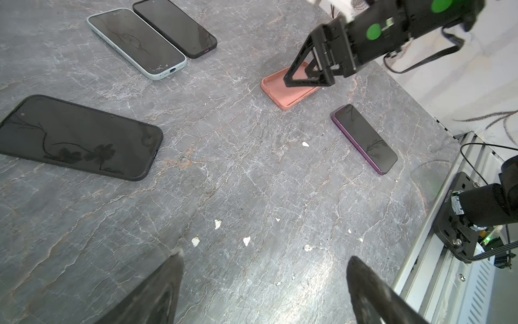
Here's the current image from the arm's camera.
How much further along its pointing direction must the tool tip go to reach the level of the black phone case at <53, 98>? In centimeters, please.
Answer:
17.3 centimeters forward.
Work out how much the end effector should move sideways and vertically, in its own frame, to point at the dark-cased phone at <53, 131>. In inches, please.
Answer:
Move 9.7 inches left and 0.8 inches up.
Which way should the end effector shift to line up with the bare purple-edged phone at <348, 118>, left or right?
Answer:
Right, as far as I can tell.
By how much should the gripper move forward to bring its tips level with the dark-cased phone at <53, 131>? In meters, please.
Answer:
Roughly 0.145 meters.
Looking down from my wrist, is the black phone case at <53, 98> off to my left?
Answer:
yep
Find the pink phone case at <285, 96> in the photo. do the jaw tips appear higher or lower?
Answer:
The jaw tips are lower in the photo.
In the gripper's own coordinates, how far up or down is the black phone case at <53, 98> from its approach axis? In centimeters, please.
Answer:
Shift 5.1 centimeters up.
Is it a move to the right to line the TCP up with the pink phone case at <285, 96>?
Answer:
yep
